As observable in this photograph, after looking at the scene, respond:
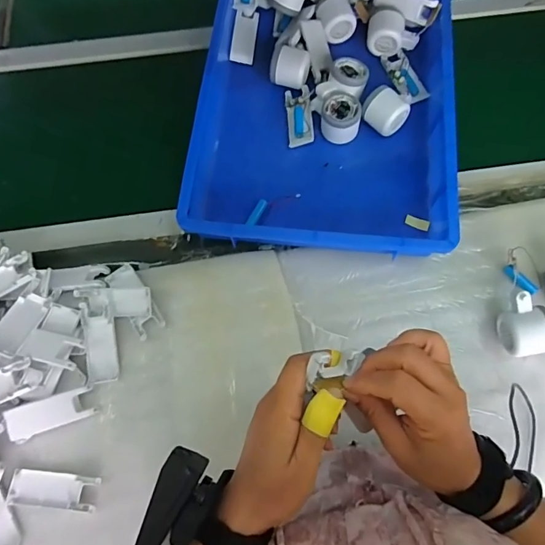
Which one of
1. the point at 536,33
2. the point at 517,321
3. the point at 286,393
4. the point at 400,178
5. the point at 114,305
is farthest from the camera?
the point at 536,33

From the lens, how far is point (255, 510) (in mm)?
298

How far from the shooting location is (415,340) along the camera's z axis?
0.33 metres

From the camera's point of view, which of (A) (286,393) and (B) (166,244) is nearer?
(A) (286,393)

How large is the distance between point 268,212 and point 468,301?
0.31 m

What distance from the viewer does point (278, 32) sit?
71.4 centimetres

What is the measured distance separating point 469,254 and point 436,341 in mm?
309

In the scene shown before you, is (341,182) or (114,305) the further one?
(341,182)

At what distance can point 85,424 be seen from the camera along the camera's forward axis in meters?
0.55

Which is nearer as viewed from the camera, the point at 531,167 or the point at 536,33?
the point at 531,167

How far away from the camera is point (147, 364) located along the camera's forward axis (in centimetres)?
56.8

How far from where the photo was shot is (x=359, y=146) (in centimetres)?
64.7

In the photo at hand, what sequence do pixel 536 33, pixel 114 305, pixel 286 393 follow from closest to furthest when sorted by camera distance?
1. pixel 286 393
2. pixel 114 305
3. pixel 536 33

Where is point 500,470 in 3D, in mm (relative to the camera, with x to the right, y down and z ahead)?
(173, 150, 318)

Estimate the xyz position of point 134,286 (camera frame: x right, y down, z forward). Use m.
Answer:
(-0.189, 0.018, 0.596)

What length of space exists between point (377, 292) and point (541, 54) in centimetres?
52.6

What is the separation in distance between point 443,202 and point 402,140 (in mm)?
141

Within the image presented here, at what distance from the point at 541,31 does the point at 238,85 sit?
524 mm

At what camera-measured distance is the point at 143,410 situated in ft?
1.82

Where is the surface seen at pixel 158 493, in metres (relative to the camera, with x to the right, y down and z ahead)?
(-0.080, 0.155, 0.308)

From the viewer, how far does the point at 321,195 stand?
2.078 ft

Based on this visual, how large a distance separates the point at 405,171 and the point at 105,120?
507 mm

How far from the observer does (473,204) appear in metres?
0.62
